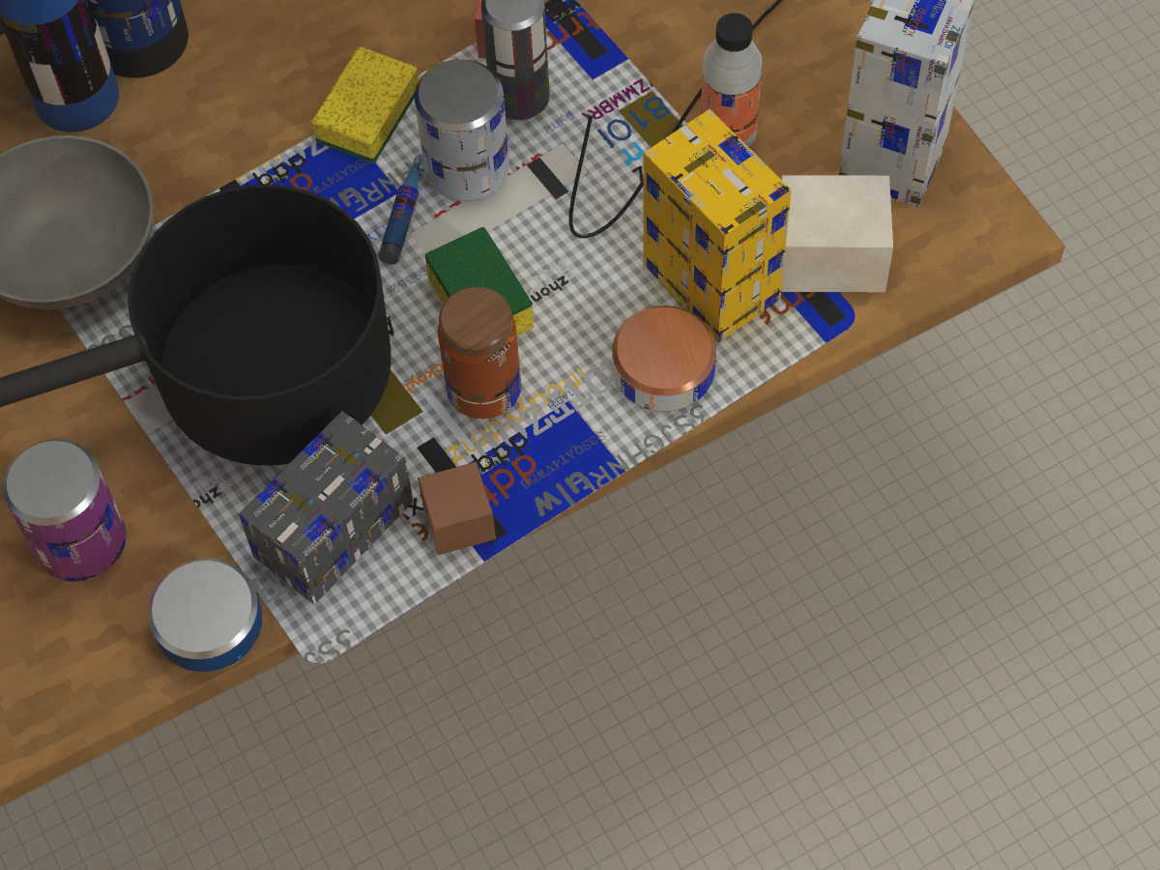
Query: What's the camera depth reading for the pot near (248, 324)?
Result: Roughly 1.91 metres.
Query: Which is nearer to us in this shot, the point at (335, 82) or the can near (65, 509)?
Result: The can near (65, 509).
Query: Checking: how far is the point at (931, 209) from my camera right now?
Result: Roughly 1.96 metres.
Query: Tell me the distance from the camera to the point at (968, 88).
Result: Roughly 2.76 metres.
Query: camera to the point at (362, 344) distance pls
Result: Roughly 1.78 metres.
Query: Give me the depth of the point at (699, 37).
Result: Roughly 2.05 metres.
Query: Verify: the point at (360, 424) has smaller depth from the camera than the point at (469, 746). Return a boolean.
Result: True
